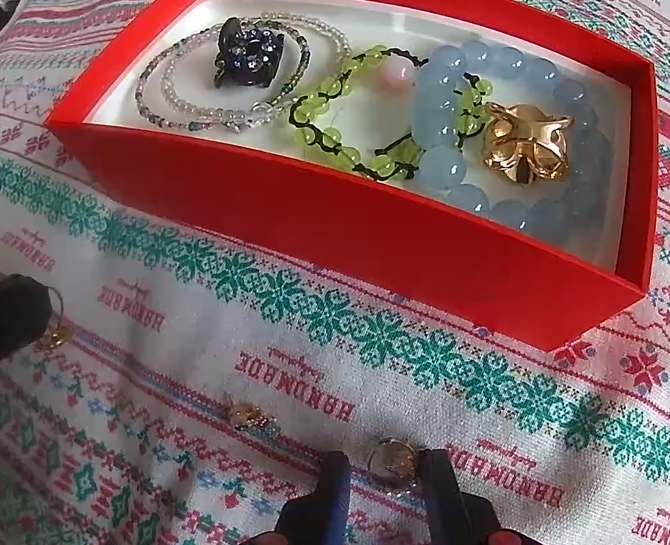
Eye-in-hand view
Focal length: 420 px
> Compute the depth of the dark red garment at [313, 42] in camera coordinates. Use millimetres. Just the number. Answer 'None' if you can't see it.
None
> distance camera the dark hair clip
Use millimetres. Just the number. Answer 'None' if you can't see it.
115
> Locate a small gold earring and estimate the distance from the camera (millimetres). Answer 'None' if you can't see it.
[251, 415], 121 mm
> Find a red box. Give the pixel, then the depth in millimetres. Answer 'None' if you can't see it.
[359, 217], 95 mm
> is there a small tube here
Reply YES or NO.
NO
